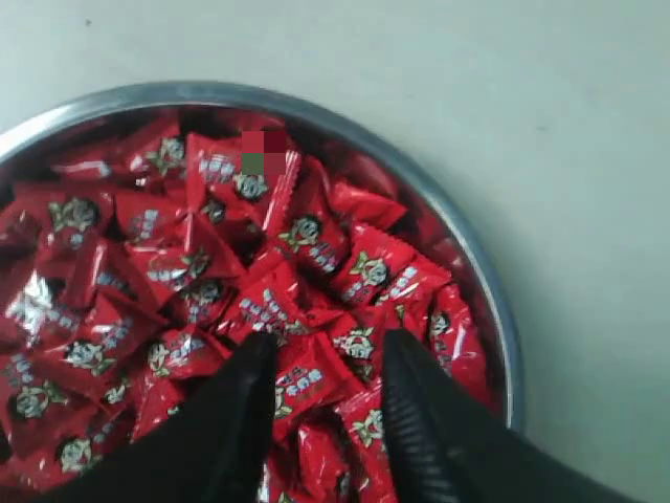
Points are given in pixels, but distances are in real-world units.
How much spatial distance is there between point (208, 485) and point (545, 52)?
230mm

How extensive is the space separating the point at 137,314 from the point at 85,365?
0.080ft

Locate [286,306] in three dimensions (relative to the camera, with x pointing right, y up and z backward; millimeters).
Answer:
(-18, -29, -194)

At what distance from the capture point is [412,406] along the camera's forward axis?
9.5 centimetres

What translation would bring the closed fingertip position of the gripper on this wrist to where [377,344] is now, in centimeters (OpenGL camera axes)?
(1.8, -1.3, -8.2)

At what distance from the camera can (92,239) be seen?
0.625ft

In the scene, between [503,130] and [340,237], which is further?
[503,130]

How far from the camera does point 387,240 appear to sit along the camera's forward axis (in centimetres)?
21.0

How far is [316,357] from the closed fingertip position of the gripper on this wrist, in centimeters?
8.4

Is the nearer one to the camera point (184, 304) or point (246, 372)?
point (246, 372)

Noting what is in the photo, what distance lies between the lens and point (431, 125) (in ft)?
0.749

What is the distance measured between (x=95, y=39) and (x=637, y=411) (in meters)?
0.287

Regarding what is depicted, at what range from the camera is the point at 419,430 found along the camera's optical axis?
91 mm

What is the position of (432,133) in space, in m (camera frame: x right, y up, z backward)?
(0.044, 0.042, -0.228)

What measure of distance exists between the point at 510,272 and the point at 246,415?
0.563 ft

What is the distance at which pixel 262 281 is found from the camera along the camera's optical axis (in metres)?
0.200

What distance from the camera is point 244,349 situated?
103 mm

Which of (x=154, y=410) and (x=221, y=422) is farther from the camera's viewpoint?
(x=154, y=410)

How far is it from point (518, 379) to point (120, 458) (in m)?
0.161

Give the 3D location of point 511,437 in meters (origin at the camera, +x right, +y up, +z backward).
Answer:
(0.026, -0.030, -0.076)

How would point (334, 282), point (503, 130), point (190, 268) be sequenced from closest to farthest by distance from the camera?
point (190, 268)
point (334, 282)
point (503, 130)

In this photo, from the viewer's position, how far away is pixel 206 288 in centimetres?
20.6

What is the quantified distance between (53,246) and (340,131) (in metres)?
0.112

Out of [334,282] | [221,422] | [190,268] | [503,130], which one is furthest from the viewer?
[503,130]

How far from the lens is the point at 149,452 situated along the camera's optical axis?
2.74 inches

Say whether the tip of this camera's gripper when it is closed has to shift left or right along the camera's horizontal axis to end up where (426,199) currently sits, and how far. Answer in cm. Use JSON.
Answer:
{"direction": "right", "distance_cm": 3.5}

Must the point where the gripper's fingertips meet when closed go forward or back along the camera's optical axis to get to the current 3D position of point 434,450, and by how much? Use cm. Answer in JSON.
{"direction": "back", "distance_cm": 4.0}
